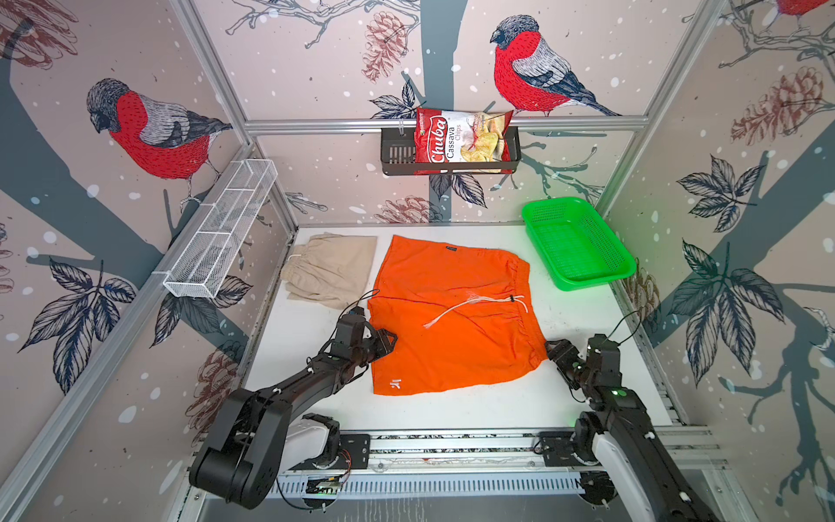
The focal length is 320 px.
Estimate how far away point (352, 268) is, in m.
1.09
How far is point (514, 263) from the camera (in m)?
1.08
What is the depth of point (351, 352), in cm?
69.8
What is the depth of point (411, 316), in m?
0.97
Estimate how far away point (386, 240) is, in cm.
117.2
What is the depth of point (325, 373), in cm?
60.2
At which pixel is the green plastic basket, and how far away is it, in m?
(564, 233), 1.210 m
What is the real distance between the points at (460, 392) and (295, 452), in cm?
43.3
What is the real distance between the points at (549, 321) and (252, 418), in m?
0.82
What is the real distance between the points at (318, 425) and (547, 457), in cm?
52.8
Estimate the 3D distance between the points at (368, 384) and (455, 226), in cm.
67.7
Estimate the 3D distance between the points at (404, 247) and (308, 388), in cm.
67.1
